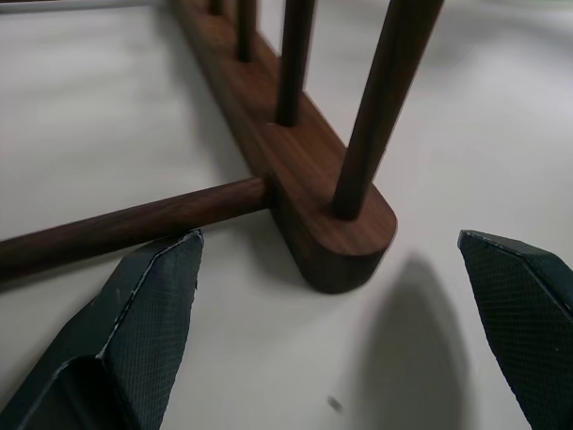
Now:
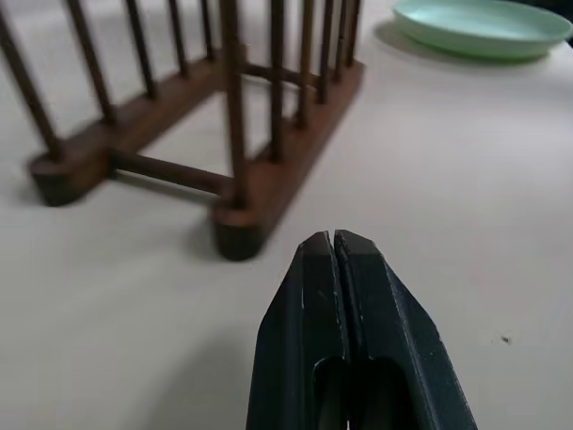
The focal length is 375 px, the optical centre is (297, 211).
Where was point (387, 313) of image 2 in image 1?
on the gripper
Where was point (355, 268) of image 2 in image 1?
on the gripper
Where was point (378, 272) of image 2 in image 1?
on the gripper
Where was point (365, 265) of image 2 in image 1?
on the gripper
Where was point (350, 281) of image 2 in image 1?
on the gripper
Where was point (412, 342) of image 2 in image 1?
on the gripper
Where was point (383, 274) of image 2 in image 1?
on the gripper
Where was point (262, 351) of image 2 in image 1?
on the gripper
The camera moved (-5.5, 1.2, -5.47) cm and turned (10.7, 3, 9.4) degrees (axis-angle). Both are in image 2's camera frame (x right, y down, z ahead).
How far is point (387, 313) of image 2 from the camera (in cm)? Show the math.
Match in image 1: it moves with the camera, so can't triangulate
Depth by eye ≈ 6.6 cm
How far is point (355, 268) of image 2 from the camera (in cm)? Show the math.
Match in image 1: it moves with the camera, so can't triangulate
Depth by eye ≈ 7.6 cm
